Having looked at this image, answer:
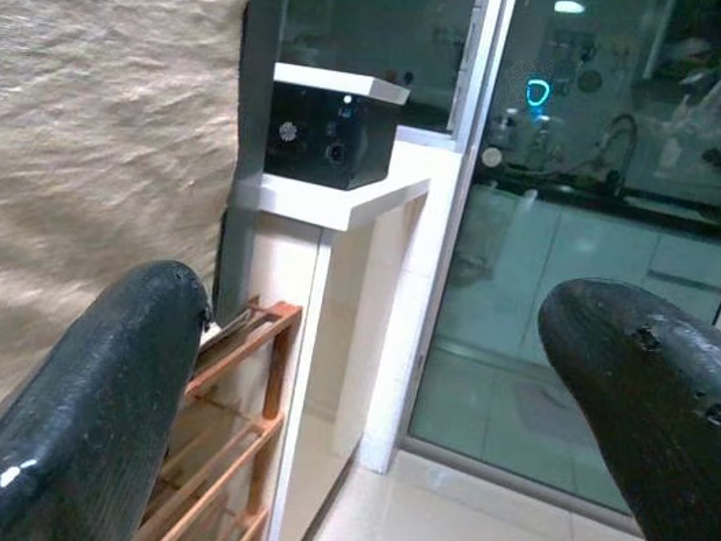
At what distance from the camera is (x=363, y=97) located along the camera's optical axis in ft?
2.436

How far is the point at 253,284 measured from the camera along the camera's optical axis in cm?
76.3

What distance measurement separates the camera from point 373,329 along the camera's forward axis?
3.448 ft

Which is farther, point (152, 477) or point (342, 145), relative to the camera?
point (342, 145)

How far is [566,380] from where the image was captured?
9.6 centimetres

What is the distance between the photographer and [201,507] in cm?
62.7

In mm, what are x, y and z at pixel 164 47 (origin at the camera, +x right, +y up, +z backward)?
(-138, 158, -374)

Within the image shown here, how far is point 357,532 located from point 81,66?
3.375ft

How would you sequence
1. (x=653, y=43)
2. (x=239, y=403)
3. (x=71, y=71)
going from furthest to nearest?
(x=653, y=43), (x=239, y=403), (x=71, y=71)

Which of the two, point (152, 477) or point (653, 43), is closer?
point (152, 477)

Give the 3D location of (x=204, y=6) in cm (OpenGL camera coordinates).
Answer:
(-11.9, 20.2, -40.5)

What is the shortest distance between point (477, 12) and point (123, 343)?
107.9 cm

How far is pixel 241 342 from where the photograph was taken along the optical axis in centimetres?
65.5

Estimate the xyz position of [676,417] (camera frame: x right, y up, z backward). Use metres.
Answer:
(0.040, -0.018, -0.071)

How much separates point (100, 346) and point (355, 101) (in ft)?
2.369

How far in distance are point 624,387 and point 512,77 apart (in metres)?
1.213

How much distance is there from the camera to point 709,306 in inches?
45.18

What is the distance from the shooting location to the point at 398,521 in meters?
1.152

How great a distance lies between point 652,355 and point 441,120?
1.057 meters

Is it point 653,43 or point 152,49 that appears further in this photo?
point 653,43

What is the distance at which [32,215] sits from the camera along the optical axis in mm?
312

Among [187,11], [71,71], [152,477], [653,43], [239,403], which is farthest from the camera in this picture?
[653,43]

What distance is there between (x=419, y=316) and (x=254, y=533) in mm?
522
